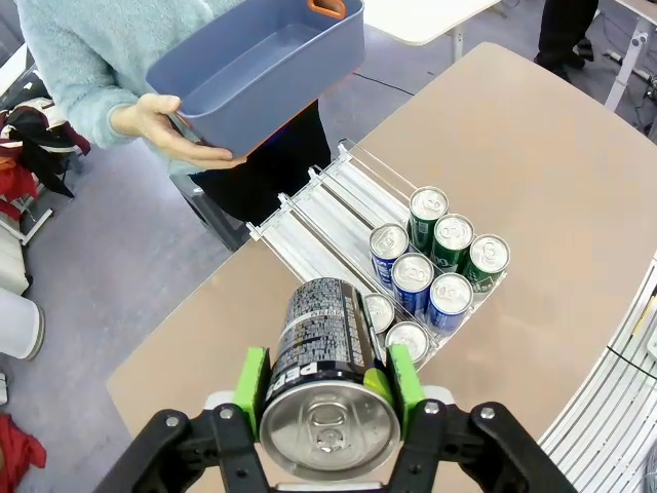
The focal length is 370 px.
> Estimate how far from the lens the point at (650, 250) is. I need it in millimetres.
502 millimetres
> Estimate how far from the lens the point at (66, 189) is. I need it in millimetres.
2064 millimetres
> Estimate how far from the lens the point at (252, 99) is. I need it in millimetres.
385 millimetres
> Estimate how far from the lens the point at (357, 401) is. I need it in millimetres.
108 millimetres
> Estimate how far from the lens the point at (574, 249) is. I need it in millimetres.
542 millimetres
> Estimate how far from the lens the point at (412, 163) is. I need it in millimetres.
671 millimetres
